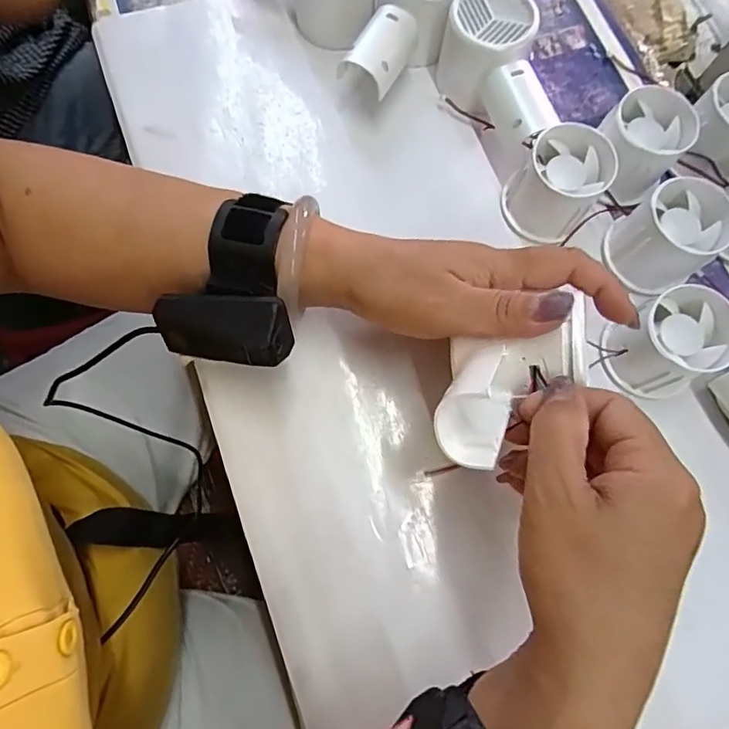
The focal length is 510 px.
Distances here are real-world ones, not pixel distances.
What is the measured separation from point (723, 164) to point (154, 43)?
0.404 metres

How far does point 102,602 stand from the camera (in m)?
0.328

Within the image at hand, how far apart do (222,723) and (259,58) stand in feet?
1.707

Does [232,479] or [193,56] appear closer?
[232,479]

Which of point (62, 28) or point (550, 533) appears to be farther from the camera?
point (62, 28)

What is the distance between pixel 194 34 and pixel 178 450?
34.9 centimetres

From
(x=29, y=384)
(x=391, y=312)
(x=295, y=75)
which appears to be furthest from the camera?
(x=29, y=384)

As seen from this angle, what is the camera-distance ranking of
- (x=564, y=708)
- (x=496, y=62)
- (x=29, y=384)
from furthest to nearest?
(x=29, y=384) > (x=496, y=62) > (x=564, y=708)

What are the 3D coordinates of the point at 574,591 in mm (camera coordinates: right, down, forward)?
(72, 78, 177)

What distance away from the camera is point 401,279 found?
0.815 ft

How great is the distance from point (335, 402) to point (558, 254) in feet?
0.483

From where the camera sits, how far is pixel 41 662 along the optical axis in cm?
19.6

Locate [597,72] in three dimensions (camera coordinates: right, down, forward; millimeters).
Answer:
(174, -218, 384)

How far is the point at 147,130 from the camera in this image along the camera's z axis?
354 millimetres

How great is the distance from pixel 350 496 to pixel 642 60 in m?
0.385

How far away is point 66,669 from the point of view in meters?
0.205

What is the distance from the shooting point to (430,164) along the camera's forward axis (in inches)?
14.05

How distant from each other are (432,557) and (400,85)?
0.320 m

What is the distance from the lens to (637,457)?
19.3 cm

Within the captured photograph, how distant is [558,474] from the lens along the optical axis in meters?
0.191

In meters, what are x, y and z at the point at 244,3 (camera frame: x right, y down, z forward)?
(-0.092, -0.277, 0.395)

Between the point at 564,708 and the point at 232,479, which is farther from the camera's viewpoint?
the point at 232,479

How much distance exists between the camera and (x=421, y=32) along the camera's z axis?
1.175ft
